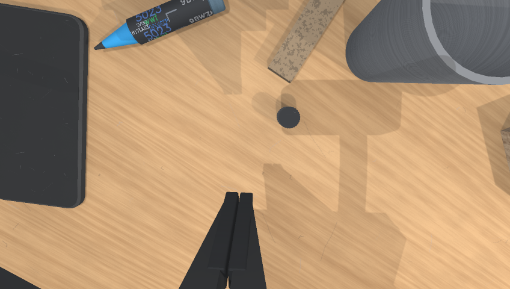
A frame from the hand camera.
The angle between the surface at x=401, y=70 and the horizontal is 84°.
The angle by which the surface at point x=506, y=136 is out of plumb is 0°.
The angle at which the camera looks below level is 80°.
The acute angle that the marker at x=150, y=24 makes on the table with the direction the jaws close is 22°.
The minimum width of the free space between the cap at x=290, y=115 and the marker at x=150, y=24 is 85 millimetres.
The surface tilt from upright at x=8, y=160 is 90°.
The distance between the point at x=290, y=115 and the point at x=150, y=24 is 121 millimetres.
